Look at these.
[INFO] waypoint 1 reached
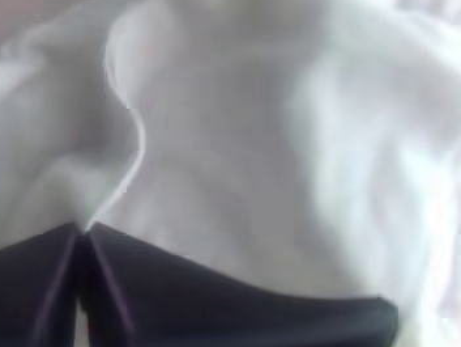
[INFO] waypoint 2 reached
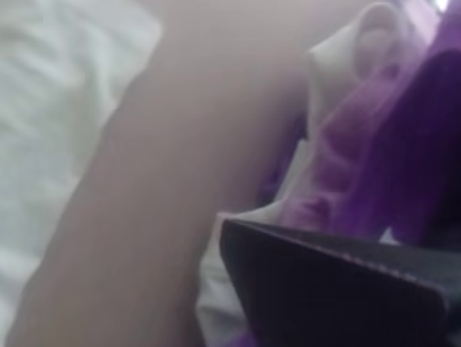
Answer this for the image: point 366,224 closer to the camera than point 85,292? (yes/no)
yes

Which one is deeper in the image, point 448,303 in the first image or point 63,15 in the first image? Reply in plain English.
Point 448,303 in the first image is deeper.

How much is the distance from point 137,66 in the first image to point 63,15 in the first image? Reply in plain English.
It comes to 0.037 m.

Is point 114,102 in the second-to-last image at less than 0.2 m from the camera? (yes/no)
yes

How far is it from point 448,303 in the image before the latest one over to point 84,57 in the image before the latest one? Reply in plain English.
Somewhere around 0.180 m.

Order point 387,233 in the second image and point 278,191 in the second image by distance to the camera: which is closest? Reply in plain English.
Point 387,233 in the second image is closest.

